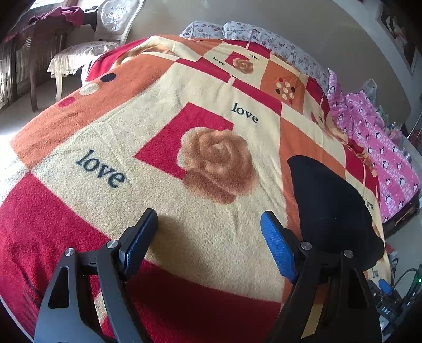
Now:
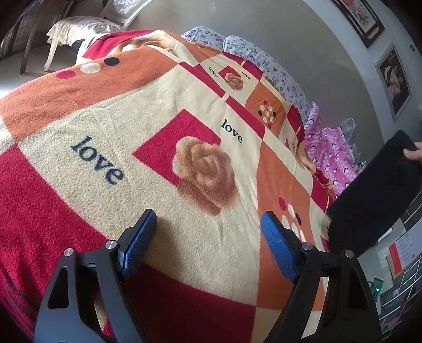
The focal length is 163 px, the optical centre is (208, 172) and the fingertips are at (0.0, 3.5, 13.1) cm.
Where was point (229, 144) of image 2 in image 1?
[243, 127]
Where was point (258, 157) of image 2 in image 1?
[278, 135]
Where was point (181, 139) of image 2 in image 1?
[187, 132]
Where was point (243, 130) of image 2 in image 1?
[257, 110]
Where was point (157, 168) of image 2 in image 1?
[160, 165]
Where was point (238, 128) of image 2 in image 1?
[251, 108]
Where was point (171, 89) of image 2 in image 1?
[172, 87]
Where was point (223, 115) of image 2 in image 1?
[232, 99]
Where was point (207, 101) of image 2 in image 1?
[212, 90]
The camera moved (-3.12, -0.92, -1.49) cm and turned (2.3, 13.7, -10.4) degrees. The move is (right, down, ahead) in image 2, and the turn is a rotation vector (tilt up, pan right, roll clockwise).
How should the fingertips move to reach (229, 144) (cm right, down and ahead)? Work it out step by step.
In image 1: (243, 127)
Lens distortion: too large to triangulate
Depth ≈ 29.3 cm
Right of the camera = (x − centre x) × depth / focal length = (229 − 208) × 29.3 / 163 = 3.8 cm
Down from the camera = (y − centre y) × depth / focal length = (144 − 172) × 29.3 / 163 = -5.0 cm
From the fingertips = (right, down, depth) − fingertips = (3.8, -5.0, 29.3) − (0.0, 3.5, 13.1) = (3.8, -8.5, 16.2) cm
Between the fingers? no
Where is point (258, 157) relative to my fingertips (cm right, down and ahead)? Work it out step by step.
In image 1: (278, 135)
Lens distortion: too large to triangulate
Depth ≈ 32.9 cm
Right of the camera ≈ 10.4 cm
Down from the camera ≈ -3.1 cm
From the fingertips = (right, down, depth) − fingertips = (10.4, -3.1, 32.9) − (0.0, 3.5, 13.1) = (10.4, -6.6, 19.8) cm
Between the fingers? no
